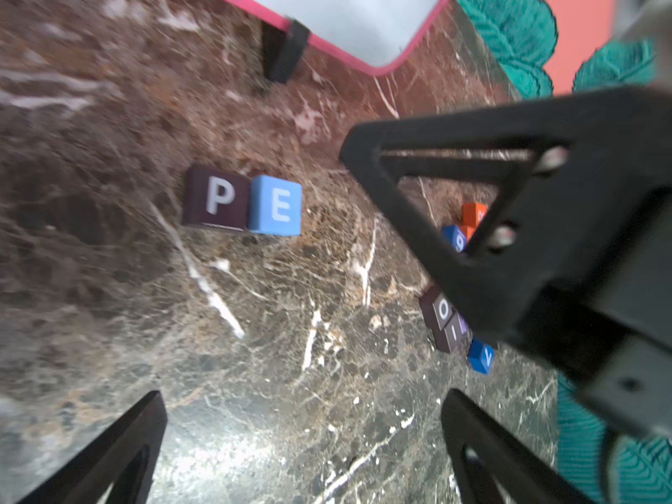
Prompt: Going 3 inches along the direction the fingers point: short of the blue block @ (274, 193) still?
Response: yep

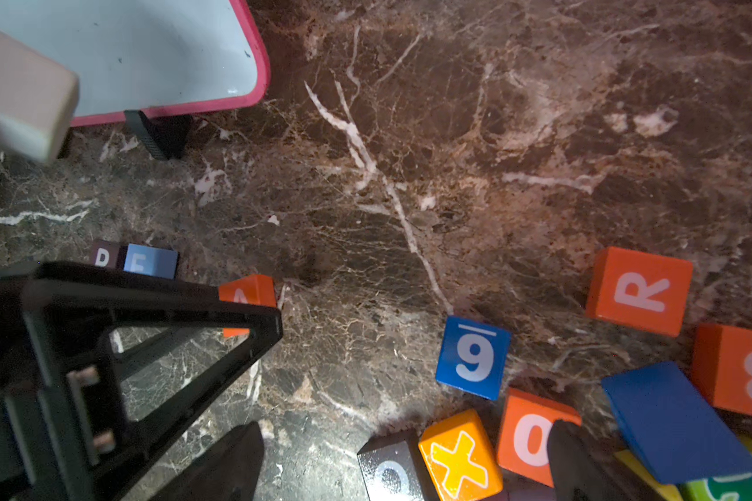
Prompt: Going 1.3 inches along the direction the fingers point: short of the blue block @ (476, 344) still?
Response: yep

